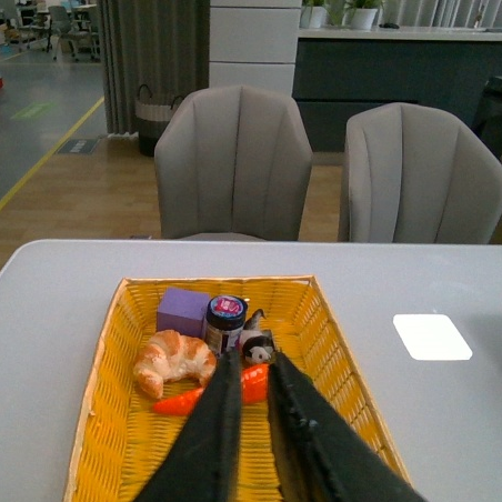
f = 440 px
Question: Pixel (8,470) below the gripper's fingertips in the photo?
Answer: yes

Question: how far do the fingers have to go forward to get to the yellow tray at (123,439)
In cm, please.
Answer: 23

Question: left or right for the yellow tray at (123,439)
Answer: left

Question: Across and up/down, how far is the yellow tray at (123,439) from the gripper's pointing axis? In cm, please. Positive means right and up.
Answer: [-10, -30]

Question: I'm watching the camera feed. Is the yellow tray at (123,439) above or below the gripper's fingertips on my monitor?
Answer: below

